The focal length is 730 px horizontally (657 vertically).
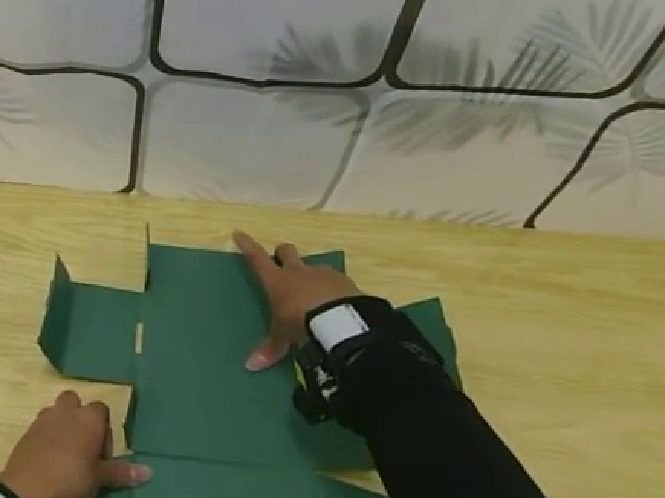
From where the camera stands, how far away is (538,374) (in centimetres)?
75.1

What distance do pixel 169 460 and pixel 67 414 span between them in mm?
105

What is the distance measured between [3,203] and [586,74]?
53.2 cm

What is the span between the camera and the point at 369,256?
2.591 ft

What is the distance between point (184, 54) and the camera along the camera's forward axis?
0.59 metres

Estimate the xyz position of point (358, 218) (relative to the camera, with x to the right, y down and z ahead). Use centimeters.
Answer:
(2.6, -3.6, 81.1)

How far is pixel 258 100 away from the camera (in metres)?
0.64

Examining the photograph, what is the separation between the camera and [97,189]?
2.424 feet

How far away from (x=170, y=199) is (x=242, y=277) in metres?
0.12

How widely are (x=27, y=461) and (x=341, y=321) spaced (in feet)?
0.78

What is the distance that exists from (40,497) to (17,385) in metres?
0.16

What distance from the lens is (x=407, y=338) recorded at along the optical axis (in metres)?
0.54

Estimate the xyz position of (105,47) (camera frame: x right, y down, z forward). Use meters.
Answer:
(-0.176, -0.182, 0.572)

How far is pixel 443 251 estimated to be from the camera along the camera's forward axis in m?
0.82

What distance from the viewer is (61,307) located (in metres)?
0.63

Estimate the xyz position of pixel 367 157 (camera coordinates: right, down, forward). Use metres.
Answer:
(0.032, -0.095, 0.725)

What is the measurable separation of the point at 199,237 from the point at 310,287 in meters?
0.18

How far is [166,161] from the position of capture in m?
0.70
